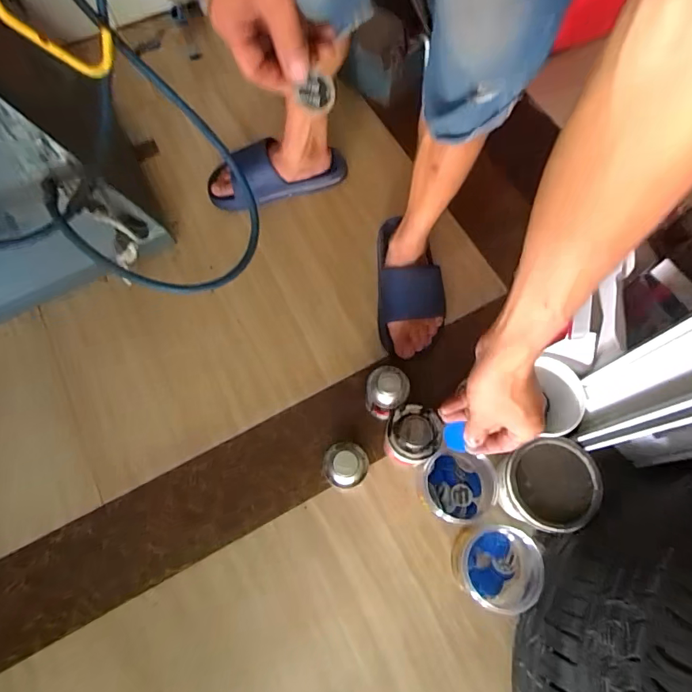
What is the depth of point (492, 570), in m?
0.61
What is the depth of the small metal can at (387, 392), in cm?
73.1
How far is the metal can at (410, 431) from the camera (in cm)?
69.8
